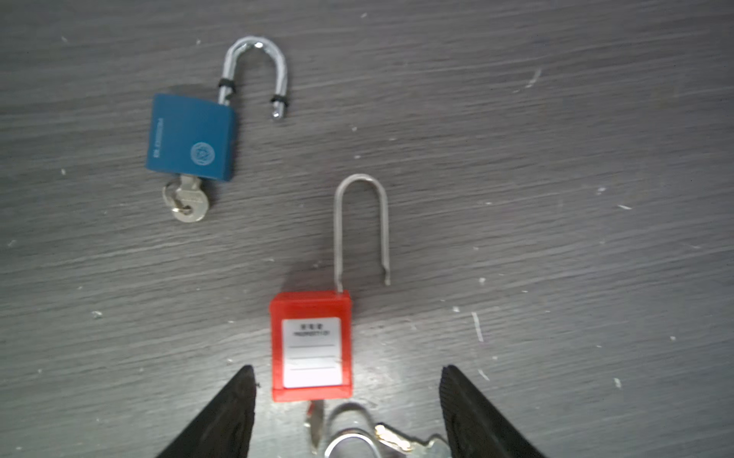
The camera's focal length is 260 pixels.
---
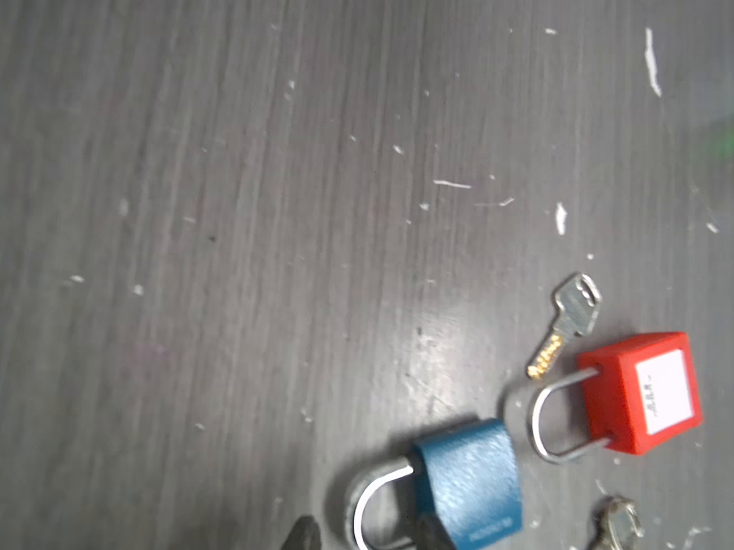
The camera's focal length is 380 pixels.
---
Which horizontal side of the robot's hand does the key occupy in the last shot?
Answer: right
